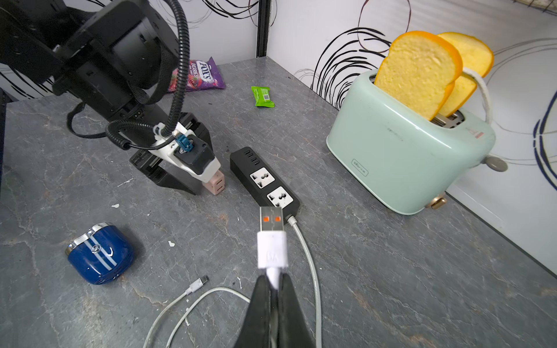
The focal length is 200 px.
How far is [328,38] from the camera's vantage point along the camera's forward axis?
0.557 m

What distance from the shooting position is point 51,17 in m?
0.175

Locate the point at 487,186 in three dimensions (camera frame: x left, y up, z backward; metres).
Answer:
(-0.446, -0.026, -0.404)

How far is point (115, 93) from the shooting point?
21.9 centimetres

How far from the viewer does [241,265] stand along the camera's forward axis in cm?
28.8

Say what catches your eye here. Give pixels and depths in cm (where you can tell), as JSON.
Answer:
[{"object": "pinkish charger adapter", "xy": [216, 183]}, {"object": "electric shaver", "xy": [101, 254], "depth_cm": 24.5}]

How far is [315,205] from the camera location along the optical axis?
36.8cm

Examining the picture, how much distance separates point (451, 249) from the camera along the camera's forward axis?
1.152ft

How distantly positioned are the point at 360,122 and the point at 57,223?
1.671 feet

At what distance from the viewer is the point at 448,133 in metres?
0.270

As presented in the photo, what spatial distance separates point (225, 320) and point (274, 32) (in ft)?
2.632

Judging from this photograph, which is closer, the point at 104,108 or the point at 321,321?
the point at 104,108

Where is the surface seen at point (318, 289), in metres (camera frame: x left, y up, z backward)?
(-0.064, -0.154, -0.277)

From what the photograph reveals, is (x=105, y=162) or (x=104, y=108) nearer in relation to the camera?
(x=104, y=108)

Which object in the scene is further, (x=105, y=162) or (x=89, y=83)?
(x=105, y=162)

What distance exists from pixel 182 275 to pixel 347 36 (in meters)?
0.622

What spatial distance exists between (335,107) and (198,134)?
479mm

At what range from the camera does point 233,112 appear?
1.655 ft
